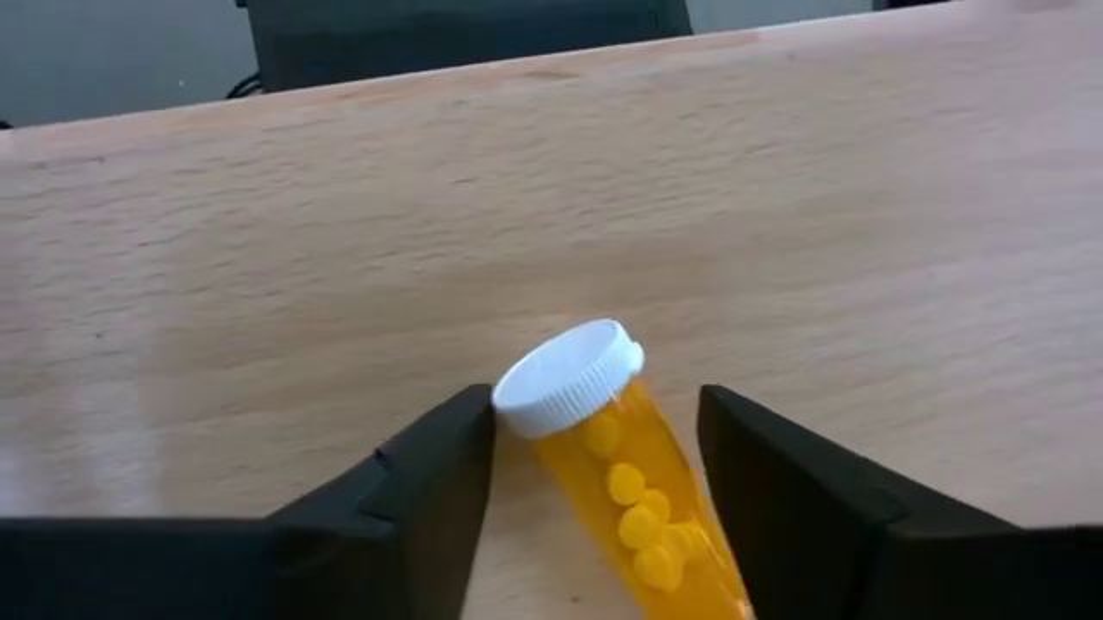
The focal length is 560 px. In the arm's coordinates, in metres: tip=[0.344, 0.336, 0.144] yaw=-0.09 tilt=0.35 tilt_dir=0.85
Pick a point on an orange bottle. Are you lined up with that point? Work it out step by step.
Orange bottle: at (619, 474)
Where the gripper would land: (606, 411)
Gap right in the image ≈ -0.002 m
Gap up in the image ≈ -0.007 m
Image right, in the arm's axes = (cos(yaw), sin(yaw)) = (cos(-0.09), sin(-0.09)) = (0.996, -0.090)
Image up, in the arm's axes = (-sin(yaw), cos(yaw)) = (0.090, 0.996)
Move = gap right × image right + gap up × image up = -0.002 × (0.996, -0.090) + (-0.007) × (0.090, 0.996) = (-0.003, -0.007) m
Goal = tip + move = (0.344, 0.336) + (-0.003, -0.007) = (0.341, 0.329) m
Distance to move = √((-0.003)² + (-0.007)²) = 0.008 m
Lined up (within 0.02 m)? 0.008 < 0.02, so yes
